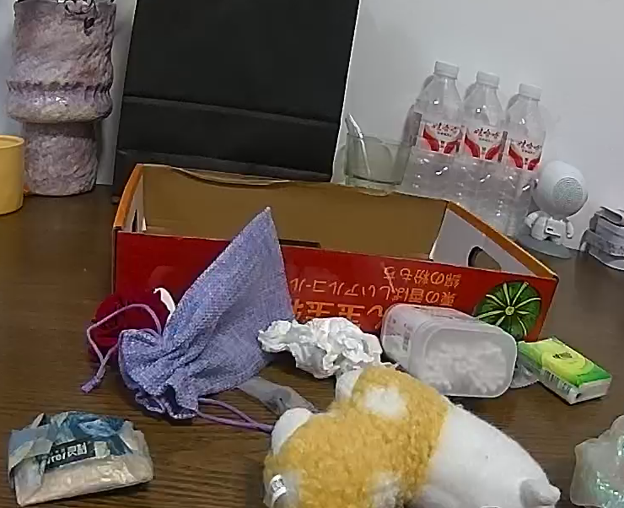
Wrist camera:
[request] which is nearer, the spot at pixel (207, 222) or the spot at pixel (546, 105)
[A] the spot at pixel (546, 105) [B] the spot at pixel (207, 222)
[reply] [B] the spot at pixel (207, 222)
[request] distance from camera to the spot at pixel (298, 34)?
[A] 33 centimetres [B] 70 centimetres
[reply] [B] 70 centimetres
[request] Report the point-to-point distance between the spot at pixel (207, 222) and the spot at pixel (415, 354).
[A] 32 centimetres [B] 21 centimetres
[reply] [A] 32 centimetres
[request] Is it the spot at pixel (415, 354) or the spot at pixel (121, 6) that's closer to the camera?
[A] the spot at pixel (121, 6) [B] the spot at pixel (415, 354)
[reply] [B] the spot at pixel (415, 354)
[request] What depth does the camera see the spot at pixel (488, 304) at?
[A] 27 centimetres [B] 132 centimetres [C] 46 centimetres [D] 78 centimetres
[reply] [C] 46 centimetres
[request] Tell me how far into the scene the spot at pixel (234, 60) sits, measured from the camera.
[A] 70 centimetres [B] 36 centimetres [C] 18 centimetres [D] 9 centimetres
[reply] [A] 70 centimetres
